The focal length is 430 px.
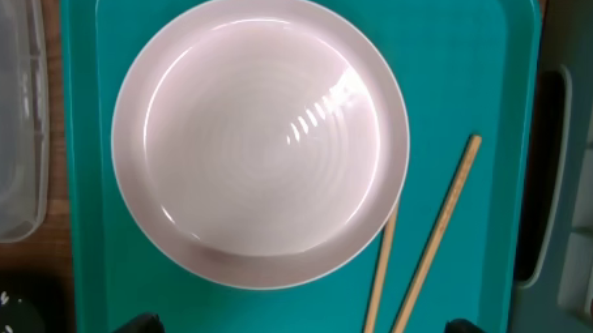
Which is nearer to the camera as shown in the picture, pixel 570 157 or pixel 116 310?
pixel 570 157

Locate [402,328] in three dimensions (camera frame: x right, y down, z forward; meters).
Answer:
(0.079, 0.120, 0.307)

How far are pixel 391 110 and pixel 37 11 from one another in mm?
228

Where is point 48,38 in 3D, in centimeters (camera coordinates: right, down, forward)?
(-15.5, -8.0, 27.1)

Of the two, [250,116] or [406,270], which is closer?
[250,116]

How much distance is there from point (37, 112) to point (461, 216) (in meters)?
0.293

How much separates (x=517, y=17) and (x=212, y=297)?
284 mm

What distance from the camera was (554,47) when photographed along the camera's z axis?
28.4 centimetres

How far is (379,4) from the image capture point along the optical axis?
11.21 inches

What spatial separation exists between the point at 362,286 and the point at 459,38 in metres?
0.187

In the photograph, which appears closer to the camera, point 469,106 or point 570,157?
point 570,157

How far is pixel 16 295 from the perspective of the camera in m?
0.284

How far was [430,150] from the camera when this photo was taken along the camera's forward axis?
298 mm

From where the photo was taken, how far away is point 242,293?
0.982 ft

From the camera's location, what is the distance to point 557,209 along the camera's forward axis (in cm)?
27.2

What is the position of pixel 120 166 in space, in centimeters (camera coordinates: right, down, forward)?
(-10.9, 0.0, 26.5)

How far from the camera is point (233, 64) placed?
27.4 cm

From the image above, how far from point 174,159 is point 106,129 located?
0.160ft

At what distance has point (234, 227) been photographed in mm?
288

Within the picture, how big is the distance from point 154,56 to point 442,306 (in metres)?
0.265

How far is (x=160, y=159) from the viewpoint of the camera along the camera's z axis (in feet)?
0.912
